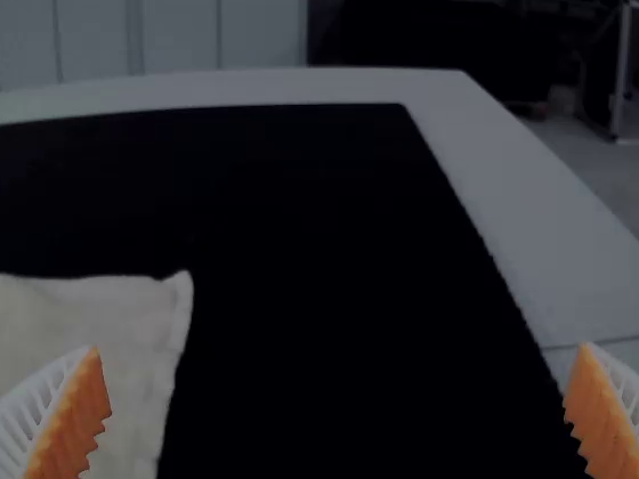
1. Tell me the distance from the viewpoint to pixel <535, 275>.
(A) 4.2 feet
(B) 1.7 feet
(C) 2.7 feet
B
2. What's the spatial distance between pixel <152, 72> and pixel <558, 88>?
(A) 14.9 feet
(B) 7.8 feet
B
3. what is distance of pixel <174, 26> to the camera
(A) 18.6 feet
(B) 10.3 feet
B
